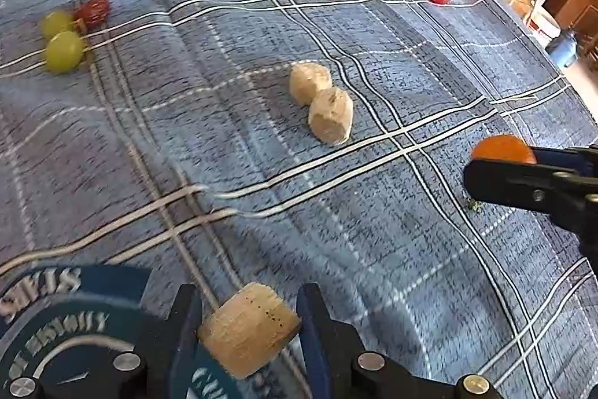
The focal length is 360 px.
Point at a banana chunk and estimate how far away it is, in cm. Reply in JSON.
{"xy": [250, 336], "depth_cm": 10.3}
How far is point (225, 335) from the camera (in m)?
0.104
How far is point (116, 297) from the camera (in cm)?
14.7
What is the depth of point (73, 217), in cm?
16.0
